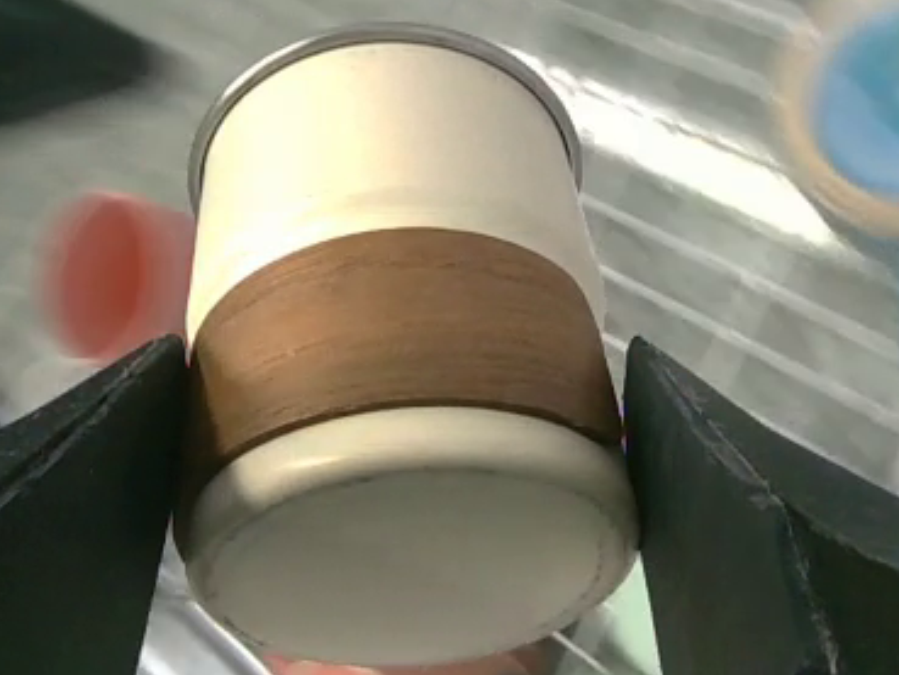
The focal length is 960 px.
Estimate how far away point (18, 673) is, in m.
0.092
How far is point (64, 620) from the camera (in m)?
0.103
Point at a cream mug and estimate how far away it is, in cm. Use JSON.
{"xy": [410, 495], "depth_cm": 11.5}
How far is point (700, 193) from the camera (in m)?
0.464
